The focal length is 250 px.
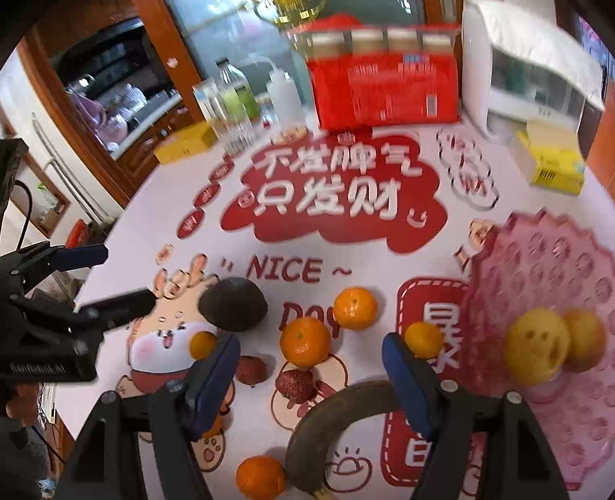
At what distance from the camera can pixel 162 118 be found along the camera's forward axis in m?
1.26

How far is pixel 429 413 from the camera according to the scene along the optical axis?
5.8 centimetres

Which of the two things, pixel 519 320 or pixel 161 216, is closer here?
pixel 519 320

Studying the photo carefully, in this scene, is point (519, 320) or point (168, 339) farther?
point (168, 339)

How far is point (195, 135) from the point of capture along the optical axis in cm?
51.8

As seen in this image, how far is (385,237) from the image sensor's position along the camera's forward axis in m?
0.28

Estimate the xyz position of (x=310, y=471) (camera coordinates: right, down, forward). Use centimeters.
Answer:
(0.1, 17.8, 14.0)

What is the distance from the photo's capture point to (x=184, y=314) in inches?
11.06

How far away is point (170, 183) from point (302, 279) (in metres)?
0.43

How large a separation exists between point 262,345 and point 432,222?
0.791ft

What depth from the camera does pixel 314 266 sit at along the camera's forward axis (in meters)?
0.28

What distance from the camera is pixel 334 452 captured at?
0.524ft

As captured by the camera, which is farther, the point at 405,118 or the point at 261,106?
the point at 261,106

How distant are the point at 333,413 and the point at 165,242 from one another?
0.37 metres

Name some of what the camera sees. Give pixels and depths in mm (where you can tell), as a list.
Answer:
- dark avocado (233, 304): 221 mm
- tablecloth (156, 218): 430 mm
- pink plate (560, 428)
- red box (385, 88): 349 mm
- white appliance (524, 68)
- dark curved banana (333, 428): 155 mm

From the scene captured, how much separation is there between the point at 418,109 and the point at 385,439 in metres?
0.50

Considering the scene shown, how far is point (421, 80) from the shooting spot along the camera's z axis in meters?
0.33

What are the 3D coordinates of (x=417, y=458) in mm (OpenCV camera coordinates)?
(94, 175, 138)
